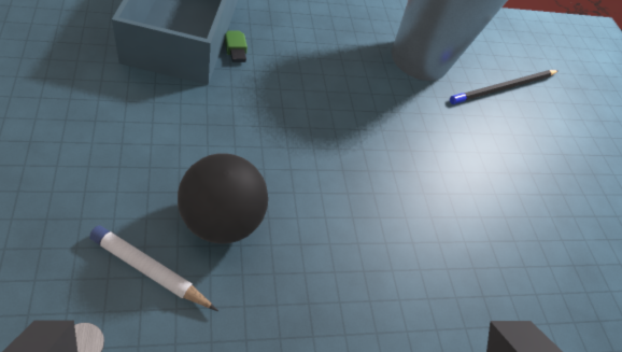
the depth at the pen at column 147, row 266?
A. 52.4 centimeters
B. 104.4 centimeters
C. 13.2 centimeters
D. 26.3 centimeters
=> D. 26.3 centimeters
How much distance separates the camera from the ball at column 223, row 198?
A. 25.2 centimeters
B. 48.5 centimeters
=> A. 25.2 centimeters
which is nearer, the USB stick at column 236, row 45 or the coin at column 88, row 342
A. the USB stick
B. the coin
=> B. the coin
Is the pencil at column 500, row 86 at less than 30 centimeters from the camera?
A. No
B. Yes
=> A. No
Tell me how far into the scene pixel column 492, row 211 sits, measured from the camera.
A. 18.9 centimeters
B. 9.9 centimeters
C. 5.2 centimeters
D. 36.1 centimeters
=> D. 36.1 centimeters
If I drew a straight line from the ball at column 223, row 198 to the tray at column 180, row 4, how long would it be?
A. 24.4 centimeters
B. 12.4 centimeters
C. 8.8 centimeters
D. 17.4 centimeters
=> A. 24.4 centimeters
